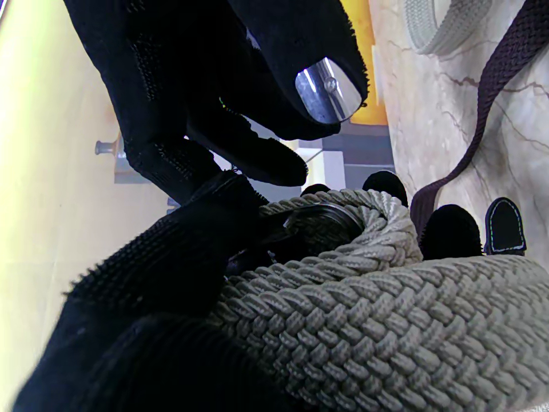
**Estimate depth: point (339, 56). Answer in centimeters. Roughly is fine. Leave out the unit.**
8

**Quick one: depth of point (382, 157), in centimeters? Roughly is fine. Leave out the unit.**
50

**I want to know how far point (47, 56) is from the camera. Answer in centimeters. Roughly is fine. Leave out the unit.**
53

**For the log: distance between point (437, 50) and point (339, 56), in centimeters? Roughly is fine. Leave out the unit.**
28

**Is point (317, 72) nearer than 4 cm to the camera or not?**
No

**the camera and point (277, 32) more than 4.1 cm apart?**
Yes

